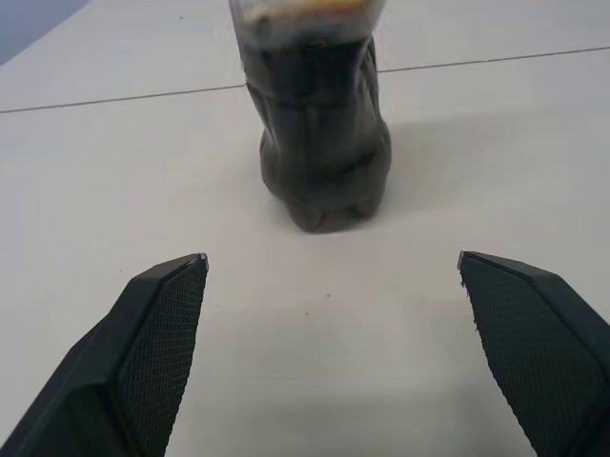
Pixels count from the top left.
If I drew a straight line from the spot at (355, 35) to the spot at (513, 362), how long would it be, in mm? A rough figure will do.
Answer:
93 mm.
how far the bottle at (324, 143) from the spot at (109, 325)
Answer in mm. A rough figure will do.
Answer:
95 mm.
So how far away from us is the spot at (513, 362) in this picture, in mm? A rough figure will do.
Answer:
77 mm.
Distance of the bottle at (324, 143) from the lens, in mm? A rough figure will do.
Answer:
136 mm.
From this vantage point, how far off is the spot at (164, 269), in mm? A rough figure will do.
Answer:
84 mm.
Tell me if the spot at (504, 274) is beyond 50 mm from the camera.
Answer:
Yep.
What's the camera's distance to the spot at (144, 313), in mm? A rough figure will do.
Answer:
67 mm.
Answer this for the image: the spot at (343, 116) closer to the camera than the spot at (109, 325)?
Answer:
Nope.
